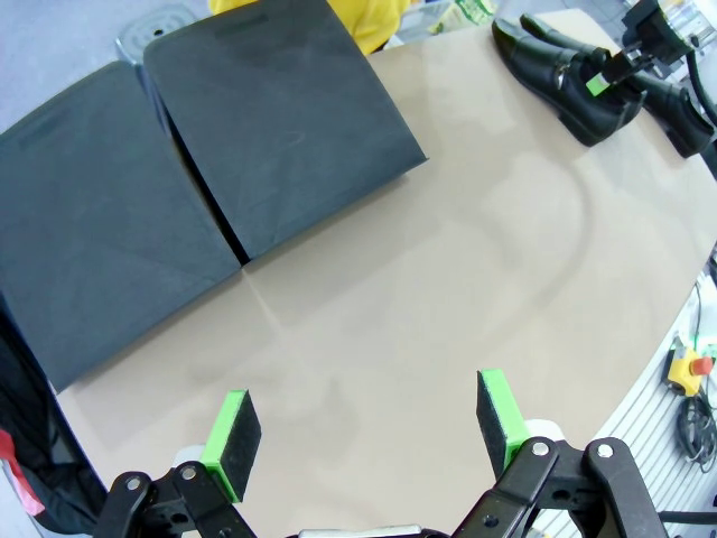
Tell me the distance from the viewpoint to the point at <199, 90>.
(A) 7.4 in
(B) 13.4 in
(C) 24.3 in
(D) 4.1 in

B

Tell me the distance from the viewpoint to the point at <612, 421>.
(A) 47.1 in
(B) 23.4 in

B

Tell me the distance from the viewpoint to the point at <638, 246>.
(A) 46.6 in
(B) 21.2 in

B

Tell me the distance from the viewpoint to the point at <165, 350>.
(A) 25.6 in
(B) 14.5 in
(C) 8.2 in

B

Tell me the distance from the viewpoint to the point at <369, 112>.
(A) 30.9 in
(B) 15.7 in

B

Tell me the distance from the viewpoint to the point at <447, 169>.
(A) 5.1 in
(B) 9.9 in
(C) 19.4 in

C

